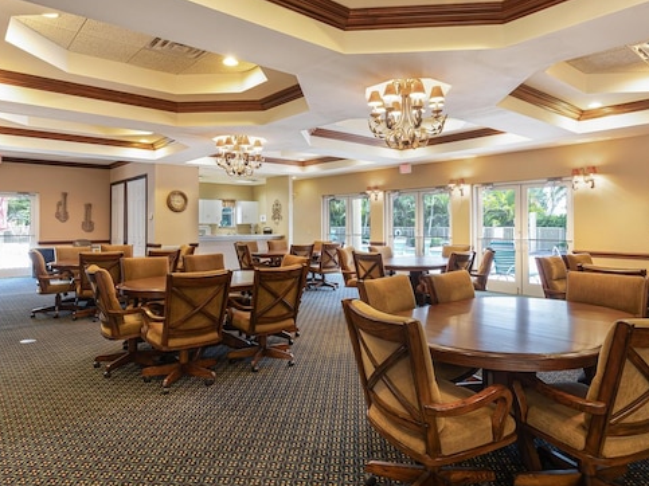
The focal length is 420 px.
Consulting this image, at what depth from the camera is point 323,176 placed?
38.2ft

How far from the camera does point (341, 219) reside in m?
11.4

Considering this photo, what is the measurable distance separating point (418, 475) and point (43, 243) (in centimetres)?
1136

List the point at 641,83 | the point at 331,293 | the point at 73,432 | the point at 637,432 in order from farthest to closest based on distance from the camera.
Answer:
the point at 331,293 > the point at 641,83 > the point at 73,432 > the point at 637,432

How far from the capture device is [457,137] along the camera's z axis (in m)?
7.55

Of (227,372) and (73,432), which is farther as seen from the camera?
(227,372)

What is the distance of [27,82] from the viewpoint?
473 centimetres

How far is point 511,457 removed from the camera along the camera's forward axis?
7.90 feet

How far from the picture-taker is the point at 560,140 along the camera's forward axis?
21.3 feet

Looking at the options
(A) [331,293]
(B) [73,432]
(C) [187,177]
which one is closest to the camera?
(B) [73,432]

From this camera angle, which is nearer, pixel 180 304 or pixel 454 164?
pixel 180 304

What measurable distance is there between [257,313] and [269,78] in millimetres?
2633

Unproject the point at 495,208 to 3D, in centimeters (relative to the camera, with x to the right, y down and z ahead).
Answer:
(341, -69, 819)

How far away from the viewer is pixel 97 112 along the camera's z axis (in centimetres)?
529

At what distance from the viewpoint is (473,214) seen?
841cm

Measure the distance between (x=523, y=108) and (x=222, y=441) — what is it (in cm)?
473

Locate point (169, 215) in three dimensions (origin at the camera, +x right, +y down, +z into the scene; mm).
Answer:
(-3403, -632, 9472)

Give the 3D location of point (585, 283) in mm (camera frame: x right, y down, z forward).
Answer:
(2007, 311, 3147)

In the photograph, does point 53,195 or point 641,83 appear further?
point 53,195

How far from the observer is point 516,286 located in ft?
25.7

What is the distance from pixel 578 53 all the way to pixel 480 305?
6.99 ft

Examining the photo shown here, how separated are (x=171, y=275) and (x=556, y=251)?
21.8 ft

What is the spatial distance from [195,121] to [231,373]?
359 centimetres
